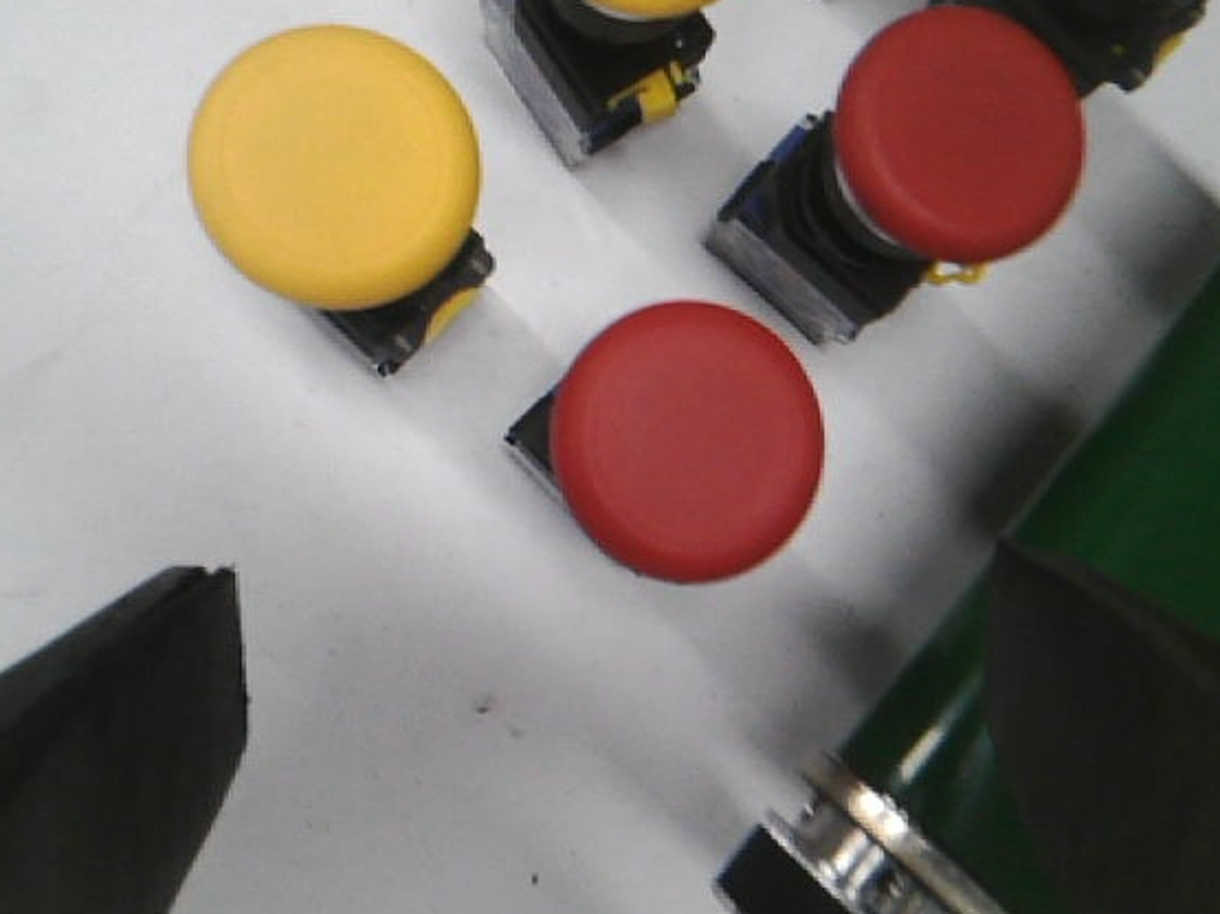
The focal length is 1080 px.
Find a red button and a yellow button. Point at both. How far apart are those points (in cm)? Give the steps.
Red button: pixel (686, 416), depth ≈ 14.6 cm
Yellow button: pixel (335, 148), depth ≈ 14.3 cm
Difference across the image ≈ 5.9 cm
Depth difference = 14.6 − 14.3 = 0.3 cm
Distance = √(difference across the image² + depth difference²) = √(5.9² + 0.3²) = 5.9 cm
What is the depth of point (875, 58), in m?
0.16
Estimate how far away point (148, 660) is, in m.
0.08
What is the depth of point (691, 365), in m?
0.15
